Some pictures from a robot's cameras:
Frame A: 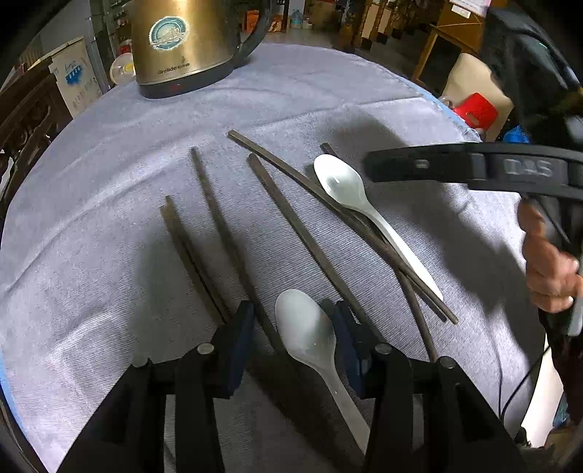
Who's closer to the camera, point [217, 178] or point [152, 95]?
point [217, 178]

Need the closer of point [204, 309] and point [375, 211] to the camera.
point [204, 309]

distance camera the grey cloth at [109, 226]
about 12.8 centimetres

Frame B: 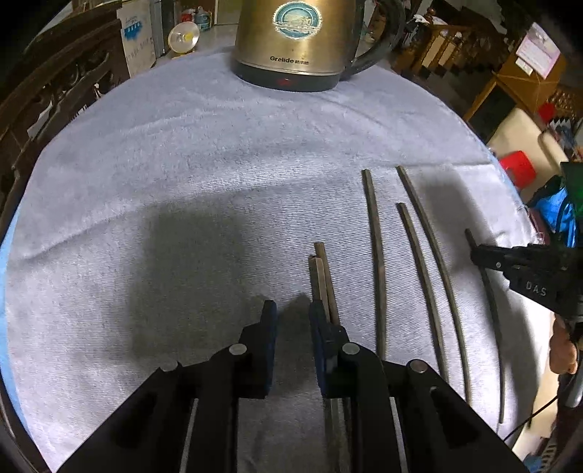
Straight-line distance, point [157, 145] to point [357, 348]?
about 20.5 centimetres

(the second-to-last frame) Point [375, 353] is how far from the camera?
about 7.2 centimetres

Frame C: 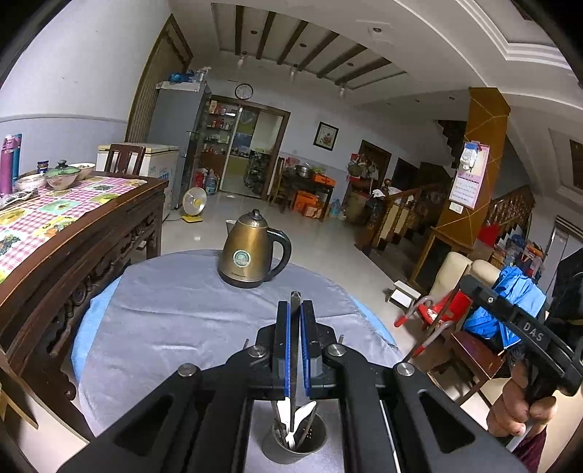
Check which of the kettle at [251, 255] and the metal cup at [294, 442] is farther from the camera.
the kettle

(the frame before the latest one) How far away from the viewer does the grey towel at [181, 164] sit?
about 14.8 centimetres

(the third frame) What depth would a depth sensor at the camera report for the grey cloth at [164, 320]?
about 45.6 centimetres

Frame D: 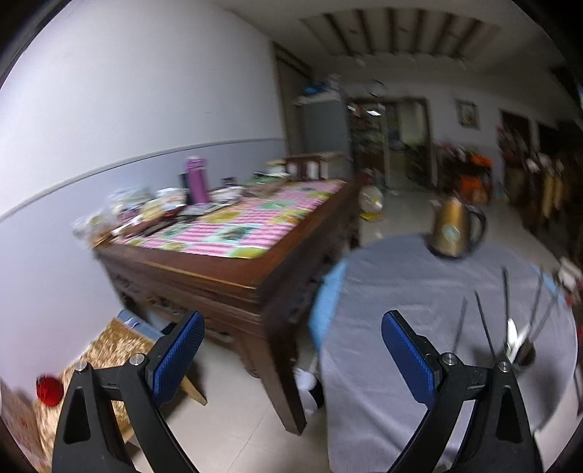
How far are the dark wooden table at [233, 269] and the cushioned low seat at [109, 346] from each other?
about 90.3 centimetres

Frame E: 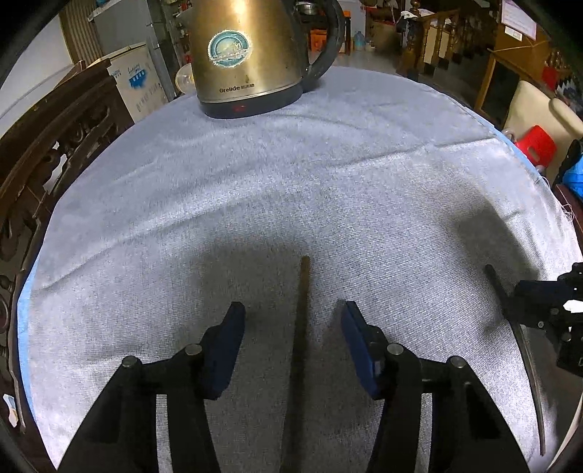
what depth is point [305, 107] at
about 26.0 centimetres

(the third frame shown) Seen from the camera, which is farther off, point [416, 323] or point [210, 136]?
point [210, 136]

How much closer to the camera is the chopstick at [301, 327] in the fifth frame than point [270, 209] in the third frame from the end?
408.9 centimetres

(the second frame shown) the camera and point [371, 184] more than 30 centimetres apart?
no

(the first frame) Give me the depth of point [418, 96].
about 27.7 centimetres

